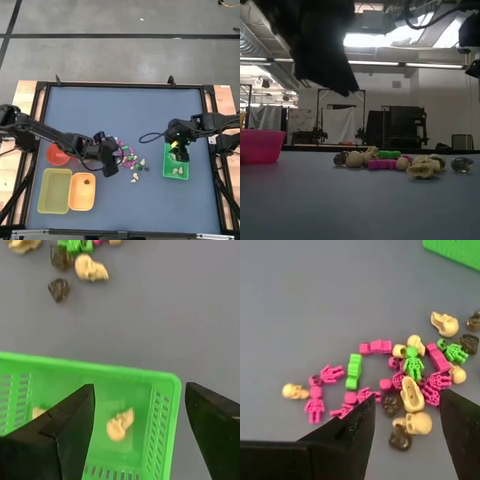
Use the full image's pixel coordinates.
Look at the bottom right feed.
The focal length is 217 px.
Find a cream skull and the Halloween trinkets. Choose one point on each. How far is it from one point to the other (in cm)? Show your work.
Cream skull: pixel (418, 423), depth ≈ 18.9 cm
Halloween trinkets: pixel (411, 381), depth ≈ 19.6 cm
Offset across the image ≈ 3.7 cm
Depth offset = 19.6 - 18.9 = 0.7 cm
Total distance = sqrt(offset across the image^2 + depth offset^2) = sqrt(3.7^2 + 0.7^2) = 3.8 cm
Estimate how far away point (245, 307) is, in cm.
25.1
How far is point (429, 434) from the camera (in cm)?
20.1
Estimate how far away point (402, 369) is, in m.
0.213
